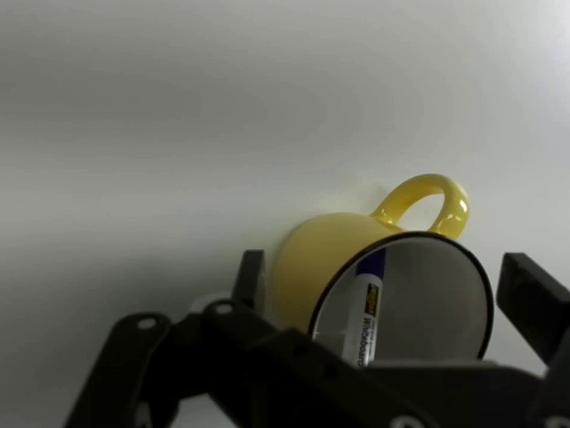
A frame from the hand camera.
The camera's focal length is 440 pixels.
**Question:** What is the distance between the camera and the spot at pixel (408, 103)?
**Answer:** around 0.270 m

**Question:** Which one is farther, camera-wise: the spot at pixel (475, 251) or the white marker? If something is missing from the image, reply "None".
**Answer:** the spot at pixel (475, 251)

